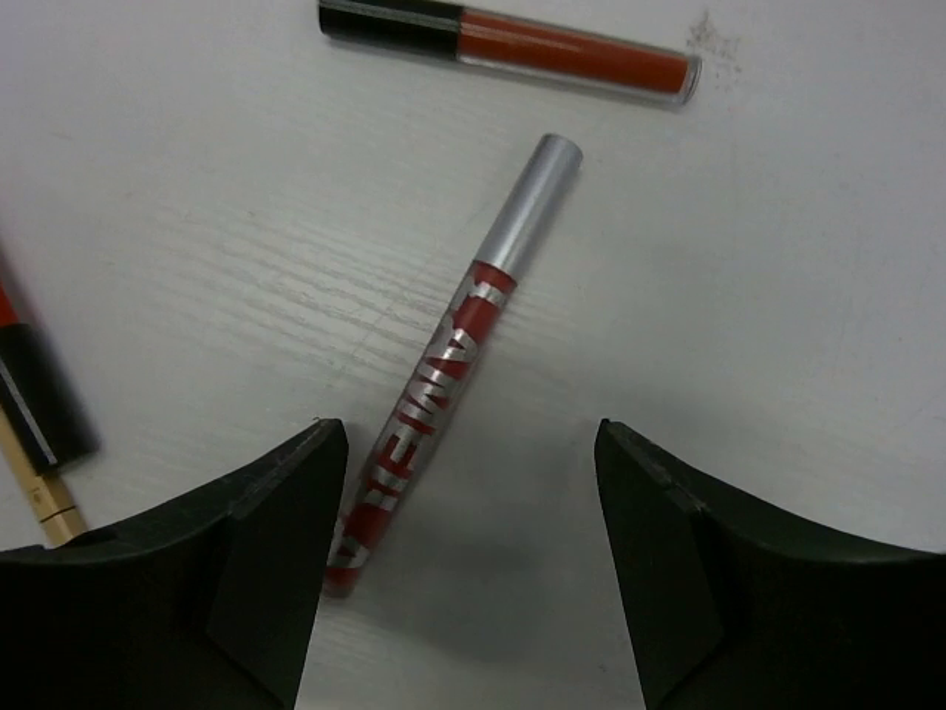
[request] How far forward, along the gripper's axis, is the black cap @ (392, 24) from the tips of the jaws? Measure in centimetres. No need to be exact. Digits only.
[reply] 8
[request] Work out how far left or right the black cap @ (392, 24) is from the claw. Measure in centimetres. No need to be exact. Digits only. Positive means right.
[reply] -2
